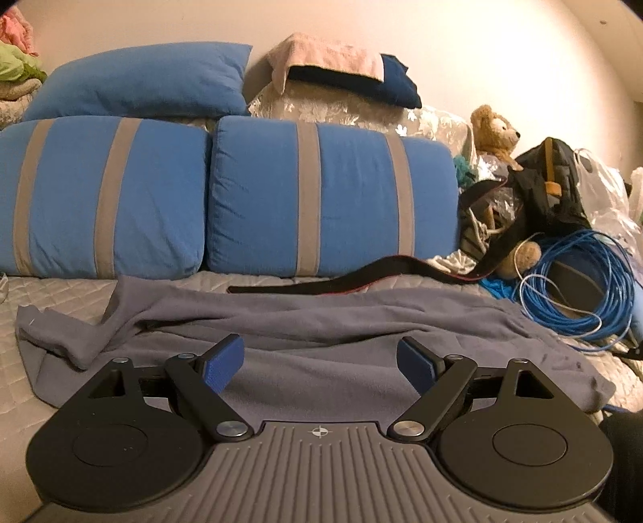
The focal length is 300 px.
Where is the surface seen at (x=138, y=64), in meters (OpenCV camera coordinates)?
(-0.430, -0.490, 0.486)

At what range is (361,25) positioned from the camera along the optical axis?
28.64 inches

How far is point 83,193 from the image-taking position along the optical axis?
40.8 cm

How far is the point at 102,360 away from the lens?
0.855 ft

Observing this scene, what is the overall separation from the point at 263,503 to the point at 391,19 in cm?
116.5

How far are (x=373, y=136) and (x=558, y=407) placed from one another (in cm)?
66.8

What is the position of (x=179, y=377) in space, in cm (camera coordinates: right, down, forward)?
(-4.2, 3.2, 7.9)

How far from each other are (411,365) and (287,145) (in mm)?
536

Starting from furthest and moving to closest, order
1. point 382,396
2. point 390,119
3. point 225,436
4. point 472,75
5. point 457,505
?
point 472,75
point 390,119
point 382,396
point 225,436
point 457,505

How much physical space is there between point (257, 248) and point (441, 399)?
50.5cm

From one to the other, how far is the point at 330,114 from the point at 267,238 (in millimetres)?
374

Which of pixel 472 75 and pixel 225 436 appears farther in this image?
pixel 472 75

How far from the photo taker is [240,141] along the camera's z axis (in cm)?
53.1

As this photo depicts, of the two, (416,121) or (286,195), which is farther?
(416,121)

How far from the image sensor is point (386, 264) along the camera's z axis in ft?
1.913

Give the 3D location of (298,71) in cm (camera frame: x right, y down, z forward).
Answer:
(-4.7, -46.3, 58.7)

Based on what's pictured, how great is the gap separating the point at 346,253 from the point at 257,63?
2.090 ft

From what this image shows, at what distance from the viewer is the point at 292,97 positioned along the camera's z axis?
0.637 meters

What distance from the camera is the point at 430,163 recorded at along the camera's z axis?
25.77 inches

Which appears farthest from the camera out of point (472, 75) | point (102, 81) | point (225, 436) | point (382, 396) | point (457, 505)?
point (472, 75)

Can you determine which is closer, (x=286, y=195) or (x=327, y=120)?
(x=286, y=195)

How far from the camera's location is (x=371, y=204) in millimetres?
601

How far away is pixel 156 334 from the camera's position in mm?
309
